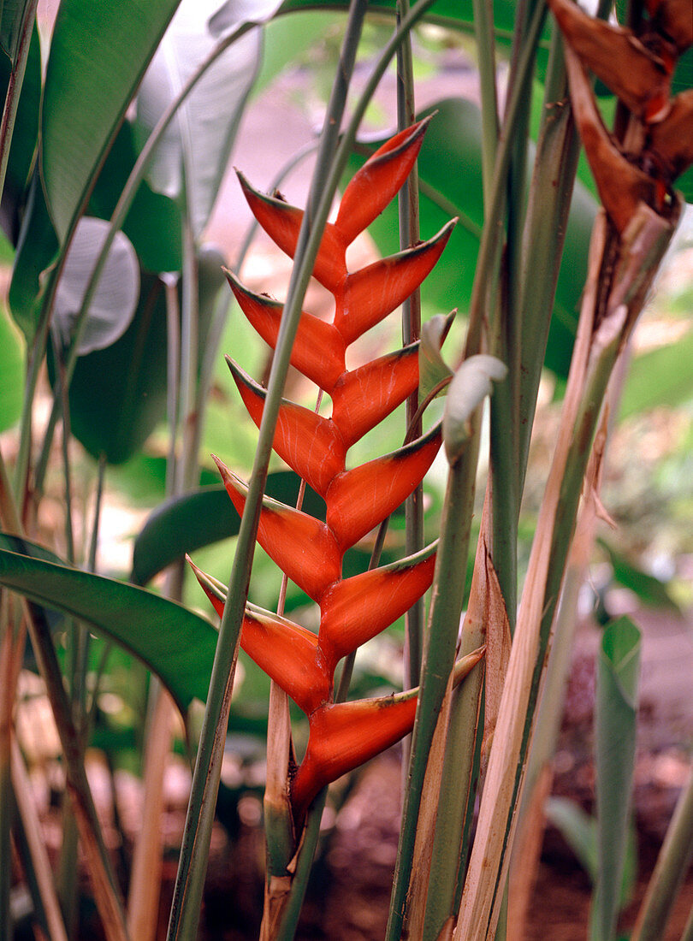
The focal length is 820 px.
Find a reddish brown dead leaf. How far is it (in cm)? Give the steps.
Pixel: (607, 156)
Edge pixels: (565, 50), (632, 217)
Size in pixels = √((632 - 565)² + (217 - 50)²) = 180 px
True size ≈ 10.2 cm
Distance from the camera = focal length · true size / size in pixels = 820 · 10.2 / 180 = 46.5 cm
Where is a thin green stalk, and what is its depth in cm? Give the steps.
Pixel: (246, 527)
Edge pixels: (174, 935), (358, 0)
Size in pixels = √((358 - 174)² + (935 - 0)²) = 953 px
True size ≈ 62.7 cm
Distance from the camera = focal length · true size / size in pixels = 820 · 62.7 / 953 = 53.9 cm
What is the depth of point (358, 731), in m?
0.588
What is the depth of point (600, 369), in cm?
48.1
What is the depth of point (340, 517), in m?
0.608
